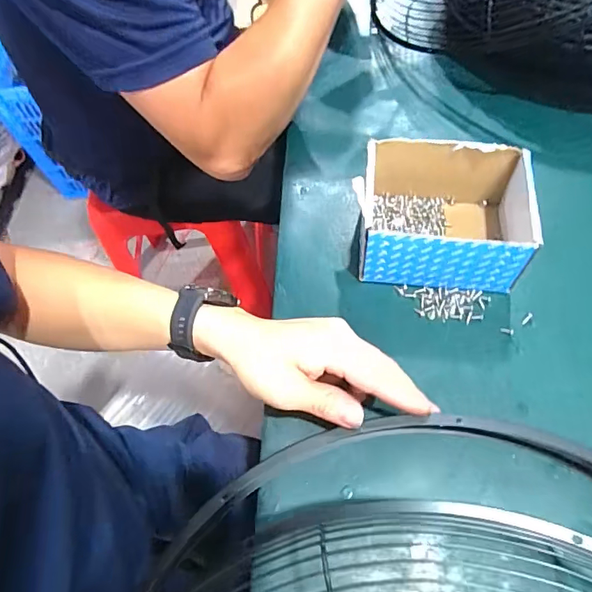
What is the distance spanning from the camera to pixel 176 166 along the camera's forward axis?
28.52 inches

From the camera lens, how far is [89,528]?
33.7 centimetres

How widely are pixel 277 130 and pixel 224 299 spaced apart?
8.96 inches

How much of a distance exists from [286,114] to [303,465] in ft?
1.15

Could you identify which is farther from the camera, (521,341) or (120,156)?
(120,156)

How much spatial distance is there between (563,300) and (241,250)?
639 mm

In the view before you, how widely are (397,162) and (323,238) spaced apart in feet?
0.32

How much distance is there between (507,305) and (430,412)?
0.13m

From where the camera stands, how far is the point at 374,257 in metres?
0.37

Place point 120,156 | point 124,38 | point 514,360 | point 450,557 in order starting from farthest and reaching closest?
point 120,156 > point 124,38 > point 514,360 > point 450,557

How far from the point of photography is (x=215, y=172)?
50.8cm

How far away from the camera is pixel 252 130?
466mm

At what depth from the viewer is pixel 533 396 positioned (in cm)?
35.2

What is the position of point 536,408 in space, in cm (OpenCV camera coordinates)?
(18.5, 8.7, 34.8)

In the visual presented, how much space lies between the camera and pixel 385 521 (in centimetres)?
31.8

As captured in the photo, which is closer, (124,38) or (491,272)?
(491,272)

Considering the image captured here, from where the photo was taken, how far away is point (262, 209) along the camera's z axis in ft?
2.53

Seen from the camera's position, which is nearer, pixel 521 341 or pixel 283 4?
pixel 521 341

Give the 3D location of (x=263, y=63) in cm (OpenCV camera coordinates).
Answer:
(-3.2, -23.3, 45.2)

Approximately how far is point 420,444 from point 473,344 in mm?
96

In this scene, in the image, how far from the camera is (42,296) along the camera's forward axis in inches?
14.64

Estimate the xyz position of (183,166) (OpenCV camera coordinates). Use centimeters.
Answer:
(-18.0, -20.8, 72.4)

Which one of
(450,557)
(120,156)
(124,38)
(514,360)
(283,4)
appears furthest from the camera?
(120,156)
